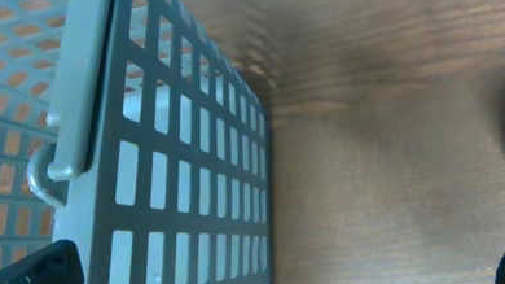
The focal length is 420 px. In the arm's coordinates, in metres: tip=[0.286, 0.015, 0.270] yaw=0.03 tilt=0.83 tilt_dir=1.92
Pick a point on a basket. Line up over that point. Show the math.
Basket: at (58, 87)
Going straight down, the gripper lands at: (397, 258)
Error right in the picture: about -0.077 m
Error up in the picture: about 0.052 m
Picture right, in the arm's axes = (cos(yaw), sin(yaw)) = (cos(0.03), sin(0.03)) = (1.000, 0.030)
Picture up, in the arm's axes = (-sin(yaw), cos(yaw)) = (-0.030, 1.000)
Move = error right * picture right + error up * picture up = -0.077 * (1.000, 0.030) + 0.052 * (-0.030, 1.000) = (-0.079, 0.050) m
New position = tip + move = (0.286, 0.015) + (-0.079, 0.050) = (0.207, 0.065) m
Length of the move = sqrt((-0.079)^2 + 0.050^2) = 0.093 m
Lined up already (within 0.02 m)? 0.093 >= 0.02, so no
